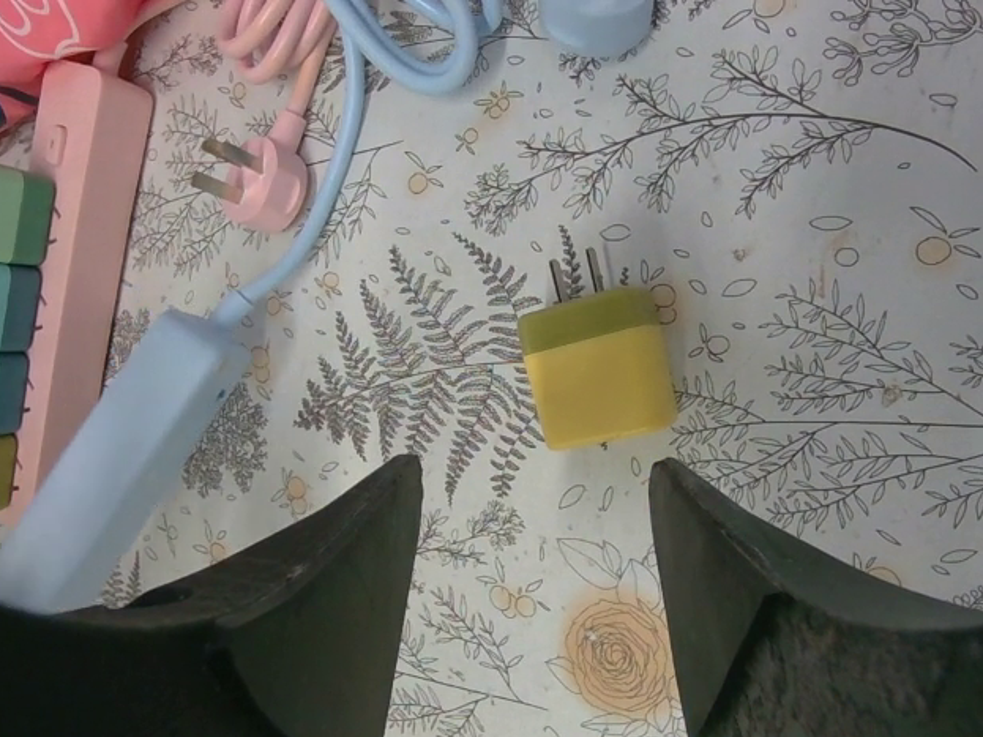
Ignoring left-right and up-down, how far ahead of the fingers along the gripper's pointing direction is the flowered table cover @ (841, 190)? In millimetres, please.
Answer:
90
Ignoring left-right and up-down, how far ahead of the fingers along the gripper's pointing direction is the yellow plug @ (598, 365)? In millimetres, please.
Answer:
55
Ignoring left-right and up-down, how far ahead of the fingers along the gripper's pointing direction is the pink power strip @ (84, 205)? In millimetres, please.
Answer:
178
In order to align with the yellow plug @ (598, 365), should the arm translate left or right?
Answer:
right
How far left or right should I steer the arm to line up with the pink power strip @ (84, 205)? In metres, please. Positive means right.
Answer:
-0.206
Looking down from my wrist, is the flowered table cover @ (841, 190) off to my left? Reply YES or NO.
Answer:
NO
